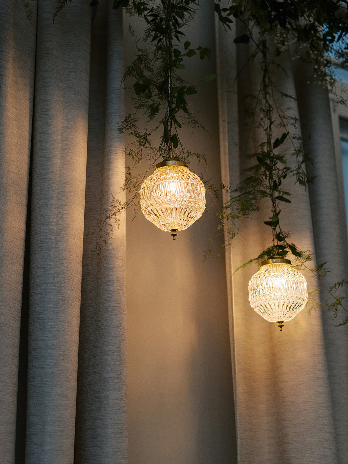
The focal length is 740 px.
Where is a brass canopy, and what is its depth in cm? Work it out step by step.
Location: (171, 163)
Edges: (155, 165), (186, 163)
Span in the image = sqrt((186 - 155)**2 + (165 - 163)**2) = 31 px
True span ~ 9.6 cm
Distance = focal length * true span / span in the image = 740 * 9.6 / 31 = 229.2 cm
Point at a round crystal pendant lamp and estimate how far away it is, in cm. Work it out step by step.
Location: (172, 196)
Edges: (171, 158), (173, 239)
Span in the image = sqrt((173 - 171)**2 + (239 - 158)**2) = 81 px
True span ~ 24.6 cm
Distance = focal length * true span / span in the image = 740 * 24.6 / 81 = 224.7 cm
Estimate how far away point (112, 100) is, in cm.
247.3
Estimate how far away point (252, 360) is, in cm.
264.5
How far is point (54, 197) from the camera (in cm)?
227.9
